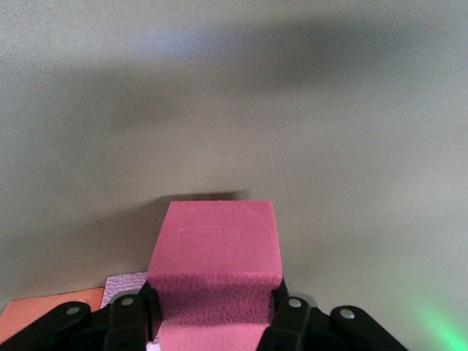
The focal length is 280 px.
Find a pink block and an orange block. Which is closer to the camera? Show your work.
Pink block: at (215, 272), depth ≈ 12.3 cm
Orange block: at (22, 312), depth ≈ 18.9 cm
Comparison: 12.3 < 18.9
Answer: pink block
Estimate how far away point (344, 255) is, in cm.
24.7
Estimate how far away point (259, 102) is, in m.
0.169
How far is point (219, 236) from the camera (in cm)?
14.4
